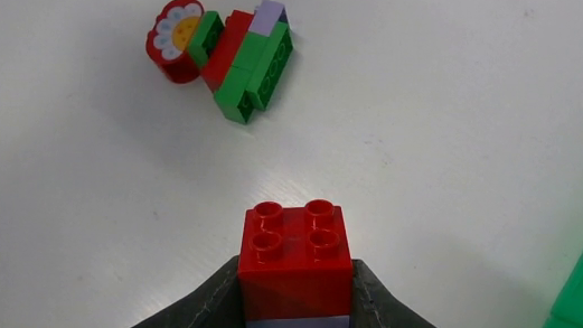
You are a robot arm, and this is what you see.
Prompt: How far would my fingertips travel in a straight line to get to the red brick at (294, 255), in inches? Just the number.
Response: 0.8

